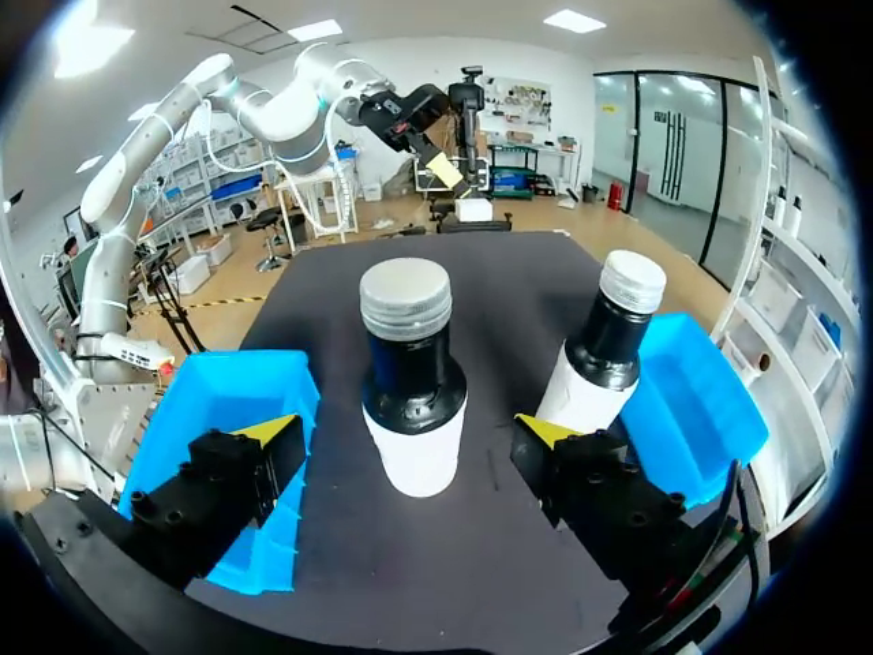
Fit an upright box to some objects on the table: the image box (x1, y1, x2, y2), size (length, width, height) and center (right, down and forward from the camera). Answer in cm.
- black and white bottle: [360, 258, 467, 498], [4.9, 4.9, 19.6], [-1.1, 6.4, 17.0] cm

